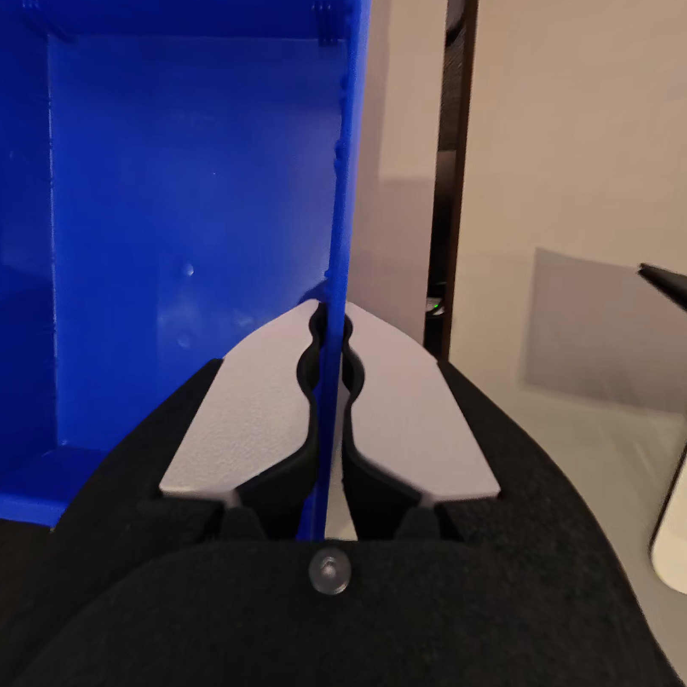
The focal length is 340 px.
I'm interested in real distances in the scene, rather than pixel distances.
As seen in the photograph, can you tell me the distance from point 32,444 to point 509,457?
27.8 centimetres

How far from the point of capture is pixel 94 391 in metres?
0.227

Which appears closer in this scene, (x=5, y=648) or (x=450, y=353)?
(x=5, y=648)

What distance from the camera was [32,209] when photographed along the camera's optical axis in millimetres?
196

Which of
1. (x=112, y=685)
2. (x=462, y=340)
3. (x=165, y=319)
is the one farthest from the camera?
(x=462, y=340)

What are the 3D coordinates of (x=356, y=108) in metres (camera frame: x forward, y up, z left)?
(0.096, 0.068, -0.004)

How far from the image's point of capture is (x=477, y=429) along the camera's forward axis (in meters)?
0.077

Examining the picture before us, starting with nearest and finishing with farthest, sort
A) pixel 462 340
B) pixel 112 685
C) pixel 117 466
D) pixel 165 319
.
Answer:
pixel 112 685, pixel 117 466, pixel 165 319, pixel 462 340

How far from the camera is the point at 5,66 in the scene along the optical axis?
172 mm

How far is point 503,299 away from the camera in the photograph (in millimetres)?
230

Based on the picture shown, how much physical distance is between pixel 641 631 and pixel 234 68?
0.838ft

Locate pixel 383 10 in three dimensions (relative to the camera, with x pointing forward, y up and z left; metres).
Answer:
(0.180, 0.181, -0.022)

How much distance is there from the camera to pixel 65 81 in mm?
193

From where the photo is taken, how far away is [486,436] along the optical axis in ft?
0.249

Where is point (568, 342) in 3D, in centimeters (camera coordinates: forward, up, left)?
(23.1, 0.2, -14.8)

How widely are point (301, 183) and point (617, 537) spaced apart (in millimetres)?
318

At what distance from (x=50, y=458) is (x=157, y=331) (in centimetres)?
11.0

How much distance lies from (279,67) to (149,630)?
23.3 centimetres

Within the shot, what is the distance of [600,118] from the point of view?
0.206 meters

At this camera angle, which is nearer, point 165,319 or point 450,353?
point 165,319

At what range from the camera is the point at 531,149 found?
0.212 meters

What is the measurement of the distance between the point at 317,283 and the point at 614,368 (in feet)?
0.663

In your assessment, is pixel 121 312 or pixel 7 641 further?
pixel 121 312
